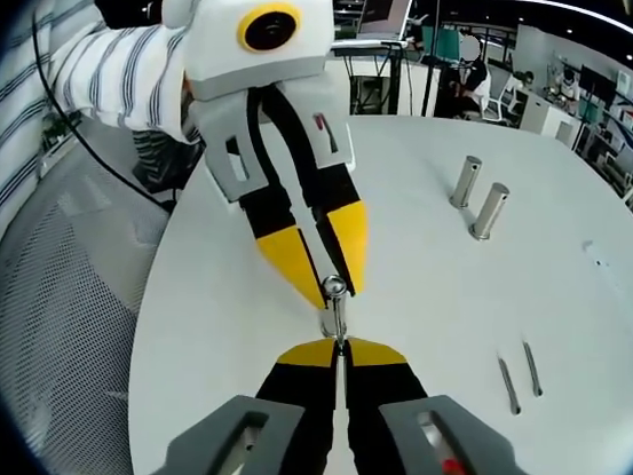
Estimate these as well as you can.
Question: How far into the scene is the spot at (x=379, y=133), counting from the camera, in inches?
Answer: 16.3 in

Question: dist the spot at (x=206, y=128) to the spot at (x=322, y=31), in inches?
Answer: 3.0 in

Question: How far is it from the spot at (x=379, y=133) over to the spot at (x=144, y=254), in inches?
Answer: 16.8 in

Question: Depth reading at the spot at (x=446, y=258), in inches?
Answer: 8.3 in

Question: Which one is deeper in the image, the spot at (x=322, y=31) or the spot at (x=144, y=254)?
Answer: the spot at (x=144, y=254)

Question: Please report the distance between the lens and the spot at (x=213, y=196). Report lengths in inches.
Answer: 11.8 in

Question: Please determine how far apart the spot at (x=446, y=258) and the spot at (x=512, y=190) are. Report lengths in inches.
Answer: 8.6 in

